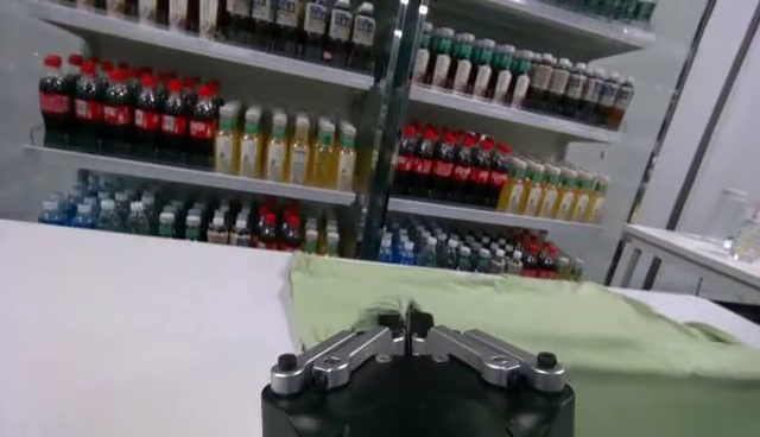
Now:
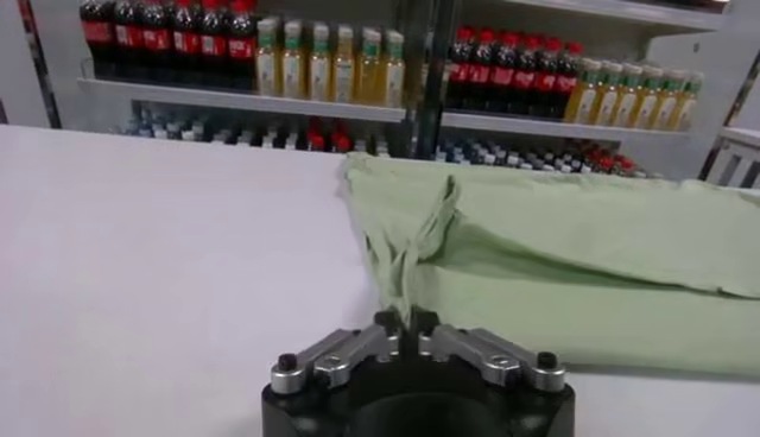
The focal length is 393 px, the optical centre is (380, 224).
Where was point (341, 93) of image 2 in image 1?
[295, 175]
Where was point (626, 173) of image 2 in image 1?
[551, 259]
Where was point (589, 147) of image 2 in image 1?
[520, 233]
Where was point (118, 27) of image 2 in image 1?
[77, 101]
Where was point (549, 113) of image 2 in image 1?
[484, 202]
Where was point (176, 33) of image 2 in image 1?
[137, 111]
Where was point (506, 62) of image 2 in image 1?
[446, 157]
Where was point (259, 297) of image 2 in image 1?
[209, 409]
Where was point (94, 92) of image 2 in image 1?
[40, 158]
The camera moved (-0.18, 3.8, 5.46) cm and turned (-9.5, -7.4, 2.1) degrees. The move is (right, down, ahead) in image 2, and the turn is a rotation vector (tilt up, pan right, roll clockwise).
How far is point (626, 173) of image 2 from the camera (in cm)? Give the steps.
Match in image 1: (551, 259)
Lens distortion: small
Without the rotation = (551, 259) rotated by (9.5, 7.4, -2.1) degrees = (616, 186)
Disparity in y = 186 - 173 = 13 px
Pixels from centre = 186 - 224 = -38 px
Depth = (focal length * move down - pixels from centre * move ahead) / disparity = (393 * 3.8 - (-38) * 5.46) / 13 = (1493.4 - (-207.48)) / 13 = 1700.88 / 13 = 130.8 cm
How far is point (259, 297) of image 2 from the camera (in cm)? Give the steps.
Match in image 1: (209, 409)
Lens distortion: small
Without the rotation = (209, 409) rotated by (9.5, 7.4, -2.1) degrees = (280, 333)
Disparity in y = 333 - 297 = 36 px
Pixels from centre = 333 - 224 = 109 px
Depth = (focal length * move down - pixels from centre * move ahead) / disparity = (393 * 3.8 - 109 * 5.46) / 36 = (1493.4 - 595.14) / 36 = 898.26 / 36 = 25.0 cm
